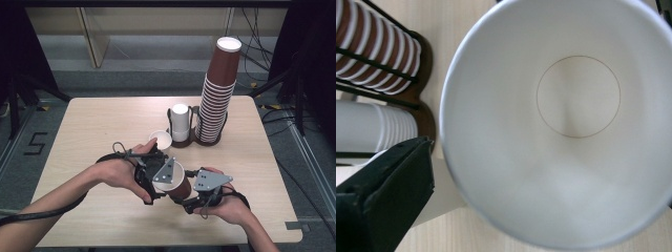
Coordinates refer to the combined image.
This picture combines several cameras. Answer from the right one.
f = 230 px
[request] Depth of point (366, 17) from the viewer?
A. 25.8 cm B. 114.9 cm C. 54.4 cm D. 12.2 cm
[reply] A
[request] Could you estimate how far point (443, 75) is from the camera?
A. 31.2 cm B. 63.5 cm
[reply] A
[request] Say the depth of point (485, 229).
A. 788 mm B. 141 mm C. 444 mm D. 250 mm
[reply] D
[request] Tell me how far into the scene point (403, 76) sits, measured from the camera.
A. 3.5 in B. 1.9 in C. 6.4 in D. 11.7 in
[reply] D
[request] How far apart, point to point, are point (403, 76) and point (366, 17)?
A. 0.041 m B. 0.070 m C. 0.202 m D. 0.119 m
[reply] B
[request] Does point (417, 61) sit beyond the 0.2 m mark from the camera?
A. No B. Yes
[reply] B
